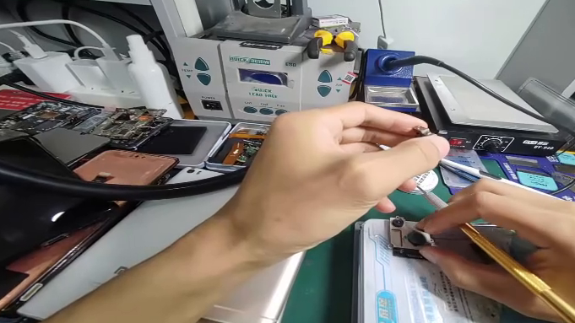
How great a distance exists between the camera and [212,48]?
28.7 centimetres

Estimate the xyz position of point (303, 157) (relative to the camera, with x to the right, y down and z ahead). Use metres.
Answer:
(0.008, -0.002, 0.117)

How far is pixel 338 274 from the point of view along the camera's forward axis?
8.13 inches

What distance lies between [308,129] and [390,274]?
0.138m

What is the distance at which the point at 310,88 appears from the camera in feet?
0.954

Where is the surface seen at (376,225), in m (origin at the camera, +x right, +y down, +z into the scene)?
(0.069, 0.064, 0.200)

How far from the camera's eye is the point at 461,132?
0.288 m

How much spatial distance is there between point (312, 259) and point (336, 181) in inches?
5.84

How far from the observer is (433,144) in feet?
0.389

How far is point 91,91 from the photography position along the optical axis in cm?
42.9

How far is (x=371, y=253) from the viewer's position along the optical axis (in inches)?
7.20

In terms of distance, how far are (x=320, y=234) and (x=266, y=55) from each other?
9.68 inches

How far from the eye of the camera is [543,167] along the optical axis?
277mm

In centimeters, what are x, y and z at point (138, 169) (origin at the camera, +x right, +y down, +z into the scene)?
(-13.1, 0.8, 28.5)

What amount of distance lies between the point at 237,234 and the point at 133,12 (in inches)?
18.92

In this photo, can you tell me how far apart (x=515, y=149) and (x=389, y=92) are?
0.634ft

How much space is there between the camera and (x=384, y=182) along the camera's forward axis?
101 mm
